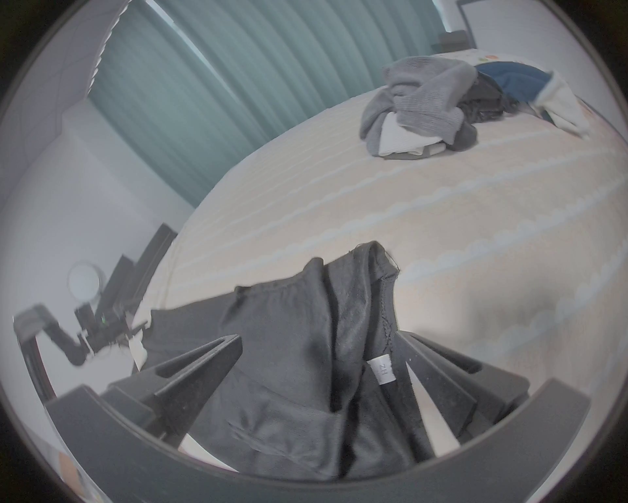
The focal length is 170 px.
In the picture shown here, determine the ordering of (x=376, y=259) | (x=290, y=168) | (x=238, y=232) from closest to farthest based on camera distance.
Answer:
1. (x=376, y=259)
2. (x=238, y=232)
3. (x=290, y=168)

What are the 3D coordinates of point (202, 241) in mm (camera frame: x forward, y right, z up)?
(491, -363, 32)

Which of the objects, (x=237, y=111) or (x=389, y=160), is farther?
(x=237, y=111)

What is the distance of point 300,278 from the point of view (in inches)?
7.29

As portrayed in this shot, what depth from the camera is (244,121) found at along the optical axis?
1175 millimetres

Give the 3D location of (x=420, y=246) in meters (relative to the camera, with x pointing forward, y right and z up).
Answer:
(0.141, 0.098, 0.004)

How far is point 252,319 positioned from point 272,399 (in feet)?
0.307

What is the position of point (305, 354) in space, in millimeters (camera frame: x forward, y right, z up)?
(132, -7, -89)

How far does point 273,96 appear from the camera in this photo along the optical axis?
1006mm

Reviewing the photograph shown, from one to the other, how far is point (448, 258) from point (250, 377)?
0.213 m

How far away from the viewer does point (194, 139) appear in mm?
1307

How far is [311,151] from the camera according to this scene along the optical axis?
438 millimetres

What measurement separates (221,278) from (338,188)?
25.8 centimetres

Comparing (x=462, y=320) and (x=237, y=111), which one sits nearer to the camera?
(x=462, y=320)

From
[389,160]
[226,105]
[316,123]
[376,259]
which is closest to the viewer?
[376,259]

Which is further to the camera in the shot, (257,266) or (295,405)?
(257,266)

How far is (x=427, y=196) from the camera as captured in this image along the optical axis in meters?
0.163

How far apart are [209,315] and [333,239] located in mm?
228

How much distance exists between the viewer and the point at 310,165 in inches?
14.71

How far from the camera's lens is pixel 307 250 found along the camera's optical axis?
212 millimetres

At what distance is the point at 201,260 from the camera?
1.319 feet

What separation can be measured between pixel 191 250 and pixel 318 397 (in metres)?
0.610

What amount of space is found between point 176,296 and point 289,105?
144.0cm
